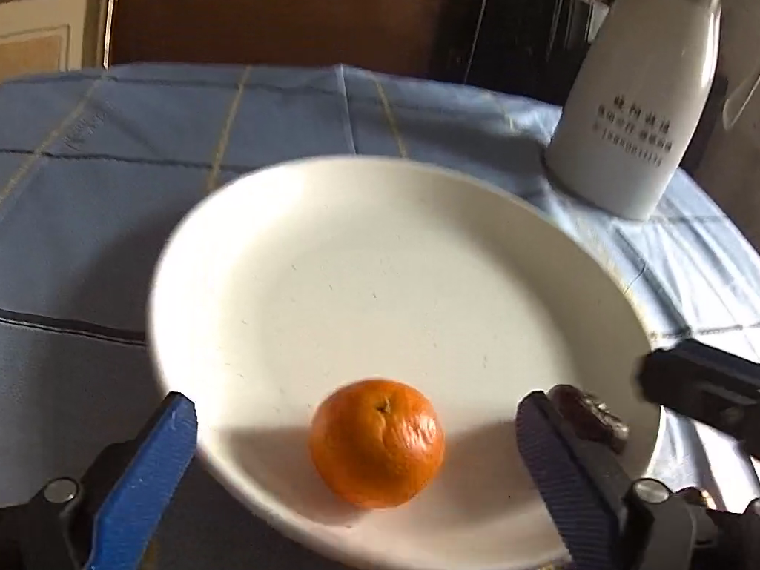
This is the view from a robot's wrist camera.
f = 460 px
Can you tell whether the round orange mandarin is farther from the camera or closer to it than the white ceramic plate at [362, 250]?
closer
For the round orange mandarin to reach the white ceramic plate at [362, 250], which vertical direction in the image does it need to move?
up
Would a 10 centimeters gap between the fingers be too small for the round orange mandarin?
no
